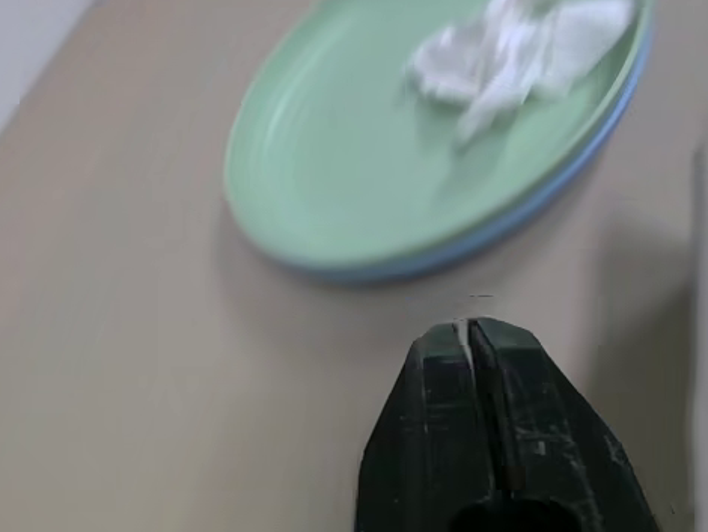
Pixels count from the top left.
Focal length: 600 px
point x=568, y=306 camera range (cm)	18.4
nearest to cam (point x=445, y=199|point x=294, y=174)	point x=445, y=199
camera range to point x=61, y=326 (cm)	33.6
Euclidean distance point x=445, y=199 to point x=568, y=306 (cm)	6.4
